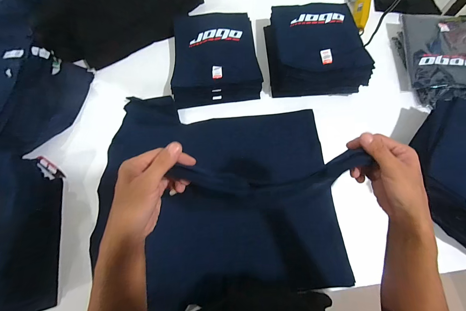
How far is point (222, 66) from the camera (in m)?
0.773
